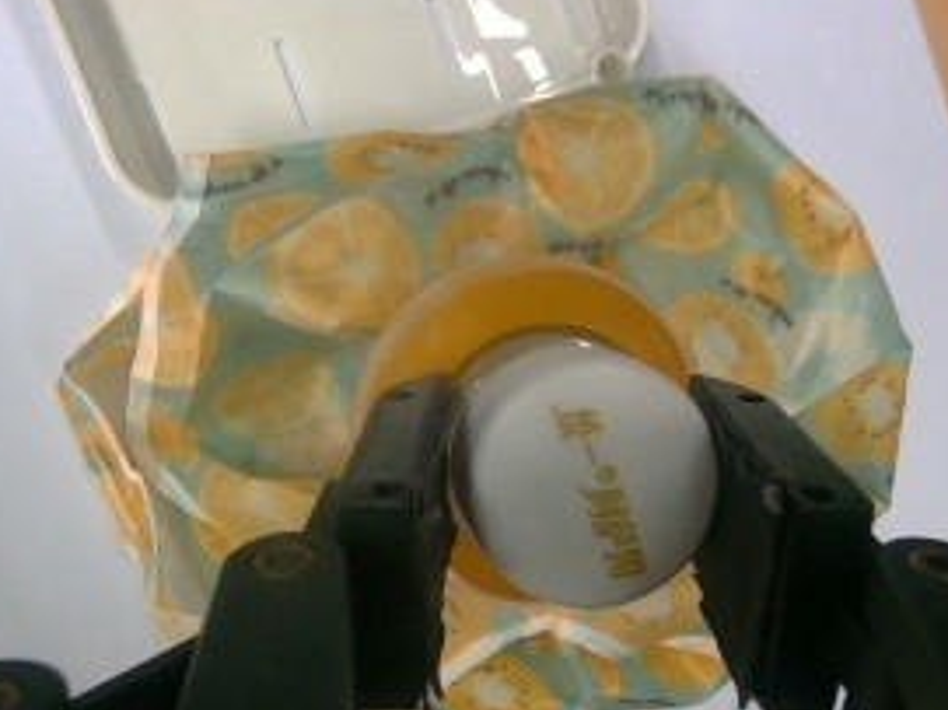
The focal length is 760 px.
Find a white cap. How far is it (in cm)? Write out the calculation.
Position in the image: (582, 452)
Edges: (585, 344), (585, 606)
Size in the image = 606 - 344 = 262 px
Real size ≈ 3.1 cm
Depth = focal length · real size / size in the image = 760 · 3.1 / 262 = 9.0 cm
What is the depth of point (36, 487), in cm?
29.4
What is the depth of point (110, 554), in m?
0.301
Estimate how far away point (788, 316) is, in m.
0.271
